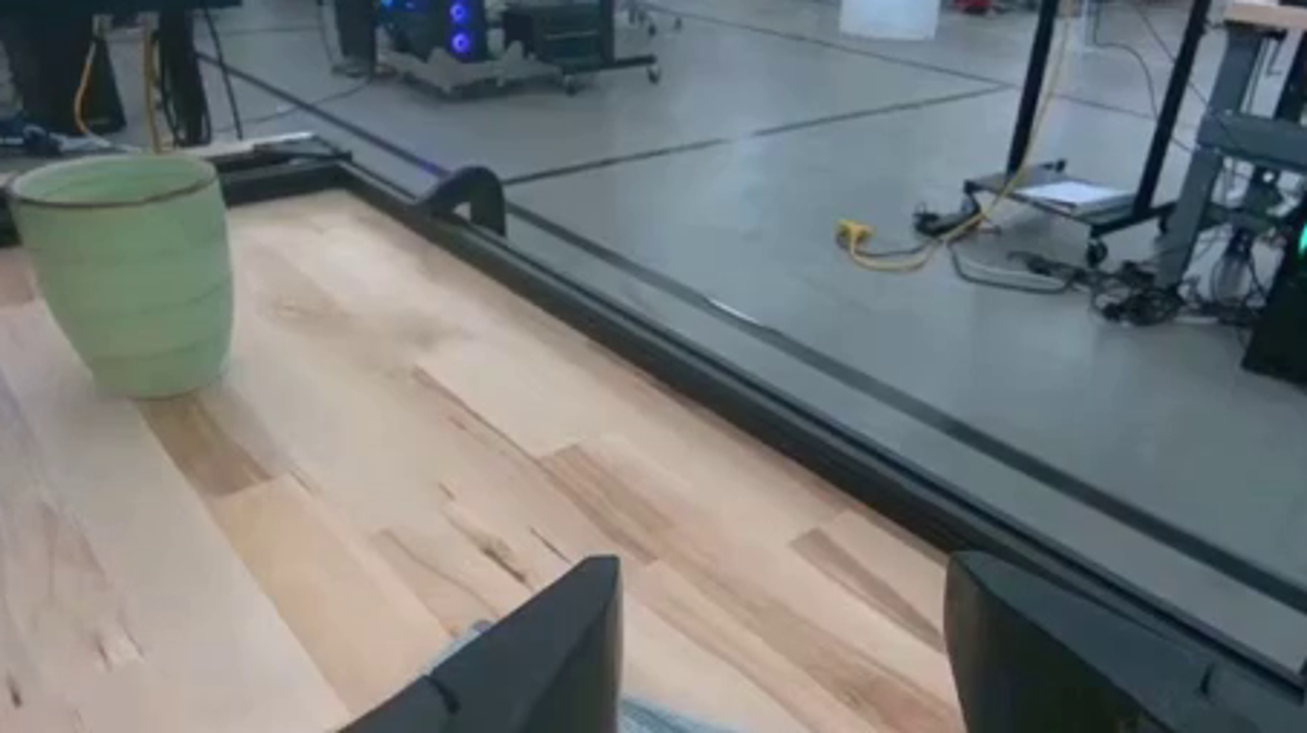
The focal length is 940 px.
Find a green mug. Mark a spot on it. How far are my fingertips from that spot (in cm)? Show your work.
Where the fingertips would meet: at (787, 584), depth ≈ 10.9 cm
Green mug: at (119, 217), depth ≈ 41.2 cm
Ahead = object depth - fingertip depth = 41.2 - 10.9 = 30.3 cm
Right of the fingertips ≈ -26.6 cm
Down from the fingertips ≈ -11.0 cm
Distance = sqrt(ahead^2 + right^2 + down^2) = sqrt(30.3^2 + (-26.6)^2 + (-11.0)^2) = 41.8 cm
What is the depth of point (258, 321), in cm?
54.7
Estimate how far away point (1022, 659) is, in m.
0.085
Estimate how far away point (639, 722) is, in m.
0.286
